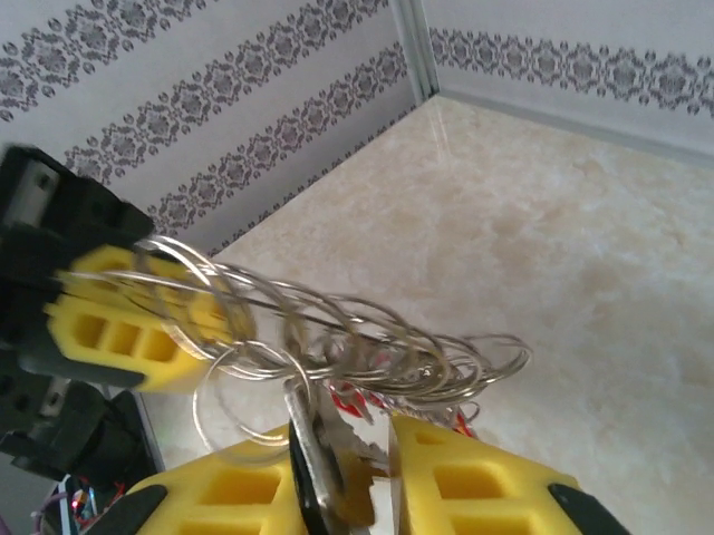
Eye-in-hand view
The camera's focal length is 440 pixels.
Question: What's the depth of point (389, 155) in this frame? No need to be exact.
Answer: The distance from the camera to point (389, 155) comes out to 30 inches.

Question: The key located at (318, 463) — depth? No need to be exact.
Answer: The estimated depth of the key located at (318, 463) from the camera is 3 inches.

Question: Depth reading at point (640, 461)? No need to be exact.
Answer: From where the picture was taken, point (640, 461) is about 14 inches away.

